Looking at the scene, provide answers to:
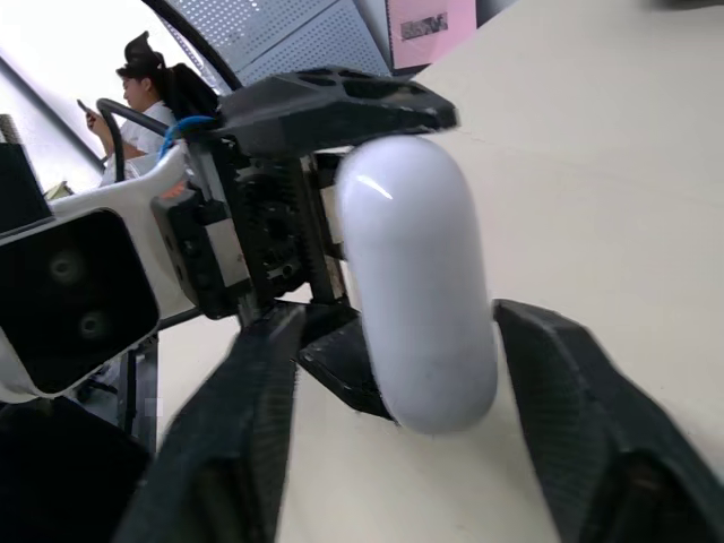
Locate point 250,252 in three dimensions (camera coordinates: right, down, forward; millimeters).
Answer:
(-36, -6, 141)

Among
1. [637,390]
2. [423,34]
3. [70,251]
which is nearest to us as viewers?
[637,390]

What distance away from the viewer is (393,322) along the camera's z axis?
76 mm

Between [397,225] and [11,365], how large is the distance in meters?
0.119

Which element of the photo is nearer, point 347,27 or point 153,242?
point 153,242

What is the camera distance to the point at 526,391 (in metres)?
0.079

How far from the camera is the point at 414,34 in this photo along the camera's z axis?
0.968 m

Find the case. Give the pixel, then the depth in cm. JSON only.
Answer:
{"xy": [419, 283], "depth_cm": 7.1}

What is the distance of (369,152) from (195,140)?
7.9 centimetres

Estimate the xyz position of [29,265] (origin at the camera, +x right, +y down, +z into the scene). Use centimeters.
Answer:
(-9.2, -0.2, 11.9)

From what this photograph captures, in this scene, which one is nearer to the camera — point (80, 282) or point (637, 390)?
point (637, 390)

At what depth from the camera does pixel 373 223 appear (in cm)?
7.0

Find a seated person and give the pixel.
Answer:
(147,102)

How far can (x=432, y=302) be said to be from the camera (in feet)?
0.238

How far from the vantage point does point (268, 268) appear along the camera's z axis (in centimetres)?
14.5

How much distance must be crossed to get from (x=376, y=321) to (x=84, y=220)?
0.103 metres

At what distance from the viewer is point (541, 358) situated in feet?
0.244

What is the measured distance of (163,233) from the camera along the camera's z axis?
14.2cm

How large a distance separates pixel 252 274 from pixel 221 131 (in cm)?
4.5
